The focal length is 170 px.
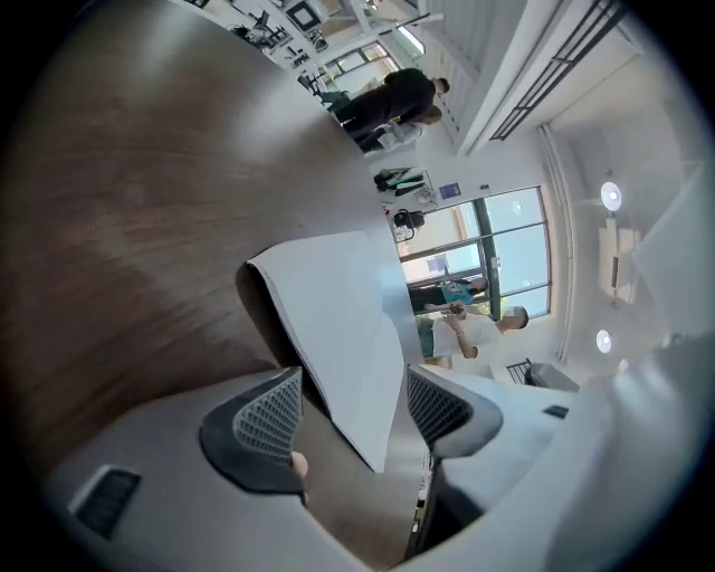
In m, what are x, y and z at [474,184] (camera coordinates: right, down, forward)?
(2.640, -2.283, 2.975)

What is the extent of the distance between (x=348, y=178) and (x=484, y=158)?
4523 mm

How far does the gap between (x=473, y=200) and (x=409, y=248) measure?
1946 mm

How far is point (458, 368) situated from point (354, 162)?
5861mm

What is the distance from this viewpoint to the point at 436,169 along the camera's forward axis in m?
3.10

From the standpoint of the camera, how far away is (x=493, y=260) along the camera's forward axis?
354.3 cm

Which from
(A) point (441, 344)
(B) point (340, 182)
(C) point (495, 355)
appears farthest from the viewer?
(C) point (495, 355)

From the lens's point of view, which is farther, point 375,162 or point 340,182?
point 375,162

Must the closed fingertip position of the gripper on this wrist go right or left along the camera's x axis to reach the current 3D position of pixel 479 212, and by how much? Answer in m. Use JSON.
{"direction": "right", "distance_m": 2.936}

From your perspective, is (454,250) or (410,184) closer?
(410,184)

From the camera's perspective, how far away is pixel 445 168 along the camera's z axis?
3.04 m

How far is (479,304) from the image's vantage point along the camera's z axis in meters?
4.00

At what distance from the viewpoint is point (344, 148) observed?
0.39m

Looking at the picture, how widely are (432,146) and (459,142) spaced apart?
0.72 metres

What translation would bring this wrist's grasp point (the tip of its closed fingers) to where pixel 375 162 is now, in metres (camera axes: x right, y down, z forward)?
(0.465, -2.999, 3.338)

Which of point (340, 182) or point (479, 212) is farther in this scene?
point (479, 212)

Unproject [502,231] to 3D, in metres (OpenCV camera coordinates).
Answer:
(3.565, -1.347, 3.252)

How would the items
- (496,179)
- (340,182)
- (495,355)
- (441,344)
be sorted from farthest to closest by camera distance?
(495,355) → (496,179) → (441,344) → (340,182)

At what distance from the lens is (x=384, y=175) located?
3268 millimetres

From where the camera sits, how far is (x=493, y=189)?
2870 millimetres

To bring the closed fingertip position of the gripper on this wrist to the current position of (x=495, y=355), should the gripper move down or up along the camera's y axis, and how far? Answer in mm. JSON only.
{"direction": "down", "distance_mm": 1969}

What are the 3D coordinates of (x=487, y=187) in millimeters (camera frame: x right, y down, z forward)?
(2956, -2246, 2892)

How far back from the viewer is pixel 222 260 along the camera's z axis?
0.338ft

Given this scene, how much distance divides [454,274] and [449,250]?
635 millimetres

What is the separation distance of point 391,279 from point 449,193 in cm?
395.3

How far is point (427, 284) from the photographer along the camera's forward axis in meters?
4.40

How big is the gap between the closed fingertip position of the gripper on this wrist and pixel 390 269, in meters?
0.42
